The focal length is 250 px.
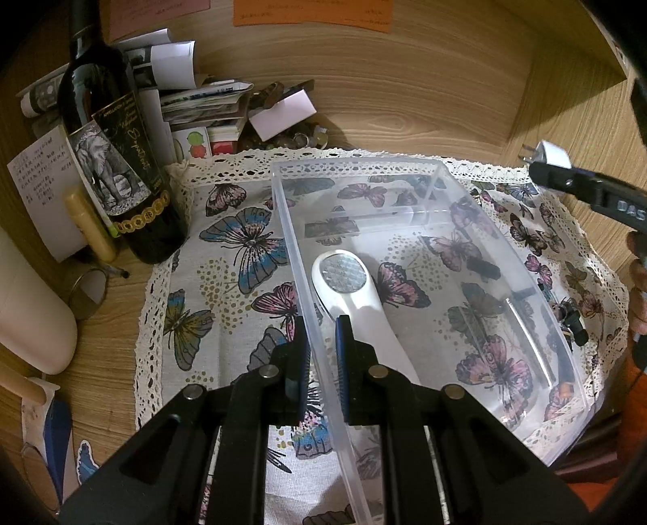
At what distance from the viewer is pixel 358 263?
0.563 feet

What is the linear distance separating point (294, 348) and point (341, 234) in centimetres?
16.3

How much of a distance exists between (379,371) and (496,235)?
0.521ft

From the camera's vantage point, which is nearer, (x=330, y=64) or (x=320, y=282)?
(x=320, y=282)

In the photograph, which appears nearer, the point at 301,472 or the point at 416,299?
the point at 301,472

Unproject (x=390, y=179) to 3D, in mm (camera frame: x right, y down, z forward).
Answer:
(62, -75, 216)

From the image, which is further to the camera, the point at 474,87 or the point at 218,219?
the point at 474,87

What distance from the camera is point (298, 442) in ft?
0.412

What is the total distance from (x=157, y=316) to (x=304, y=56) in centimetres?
34.3

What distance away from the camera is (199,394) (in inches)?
2.46

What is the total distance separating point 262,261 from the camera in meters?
0.212

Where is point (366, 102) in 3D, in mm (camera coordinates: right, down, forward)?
(63, -236, 312)

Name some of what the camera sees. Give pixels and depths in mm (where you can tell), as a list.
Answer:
- dark wine bottle (117, 162)
- clear plastic bin (356, 164)
- white cylinder (28, 315)
- butterfly cloth (227, 283): 196 mm

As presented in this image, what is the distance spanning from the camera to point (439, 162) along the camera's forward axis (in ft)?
0.680

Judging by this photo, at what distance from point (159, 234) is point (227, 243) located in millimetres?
68

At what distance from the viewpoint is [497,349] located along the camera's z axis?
169 mm

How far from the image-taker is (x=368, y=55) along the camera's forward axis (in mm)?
252

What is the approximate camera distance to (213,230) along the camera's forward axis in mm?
229
